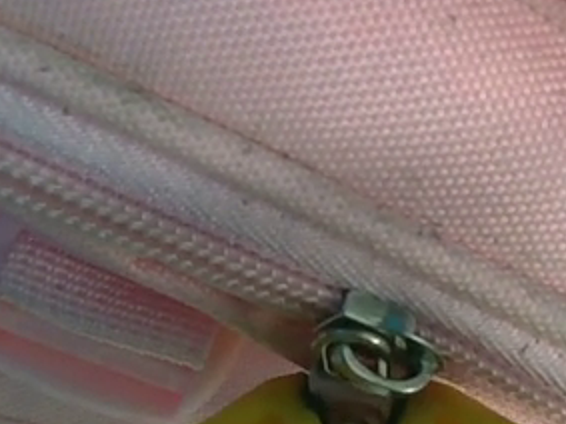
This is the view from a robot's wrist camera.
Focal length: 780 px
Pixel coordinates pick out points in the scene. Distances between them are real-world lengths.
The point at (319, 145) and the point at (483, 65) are 17mm apart.
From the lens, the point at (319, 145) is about 71mm away.
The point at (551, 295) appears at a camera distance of 77mm.
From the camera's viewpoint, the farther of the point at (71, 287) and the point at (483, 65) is the point at (71, 287).
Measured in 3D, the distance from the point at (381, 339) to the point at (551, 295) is 18mm.
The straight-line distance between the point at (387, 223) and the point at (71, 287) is 41mm.
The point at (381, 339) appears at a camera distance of 76mm.
